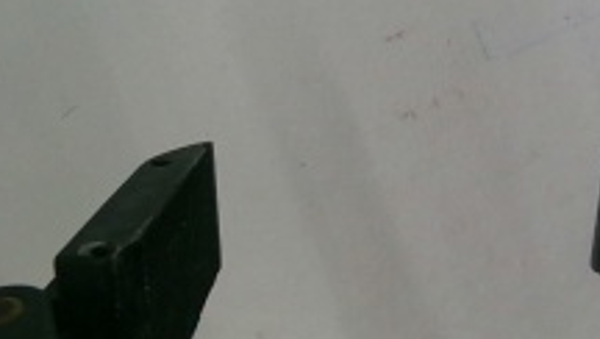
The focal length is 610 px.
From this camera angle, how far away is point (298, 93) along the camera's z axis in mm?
205

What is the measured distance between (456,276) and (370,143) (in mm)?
56

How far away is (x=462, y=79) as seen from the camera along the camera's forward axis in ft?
0.673

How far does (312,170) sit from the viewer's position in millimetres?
207

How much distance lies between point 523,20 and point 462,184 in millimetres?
61

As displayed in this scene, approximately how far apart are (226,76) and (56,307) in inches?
5.51

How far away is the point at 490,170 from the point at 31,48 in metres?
0.159

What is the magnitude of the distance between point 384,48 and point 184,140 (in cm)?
7.4

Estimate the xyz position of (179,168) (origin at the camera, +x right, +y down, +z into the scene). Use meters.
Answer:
(-0.018, 0.000, 0.095)

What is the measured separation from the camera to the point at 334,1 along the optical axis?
202 millimetres

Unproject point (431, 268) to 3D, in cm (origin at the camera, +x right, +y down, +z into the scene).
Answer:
(4.7, 3.5, 21.0)

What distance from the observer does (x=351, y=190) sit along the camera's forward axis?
0.208 metres

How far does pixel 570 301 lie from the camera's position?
21.2 cm

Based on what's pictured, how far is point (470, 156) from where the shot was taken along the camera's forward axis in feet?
0.680

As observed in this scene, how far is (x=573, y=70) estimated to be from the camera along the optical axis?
20.5cm

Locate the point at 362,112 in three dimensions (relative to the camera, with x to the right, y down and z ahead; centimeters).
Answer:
(2.2, -2.0, 20.5)

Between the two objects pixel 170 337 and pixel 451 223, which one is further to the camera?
pixel 451 223

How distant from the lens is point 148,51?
0.203m

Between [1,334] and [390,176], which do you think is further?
[390,176]

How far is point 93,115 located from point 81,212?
3.2 cm

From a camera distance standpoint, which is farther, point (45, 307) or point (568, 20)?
point (568, 20)
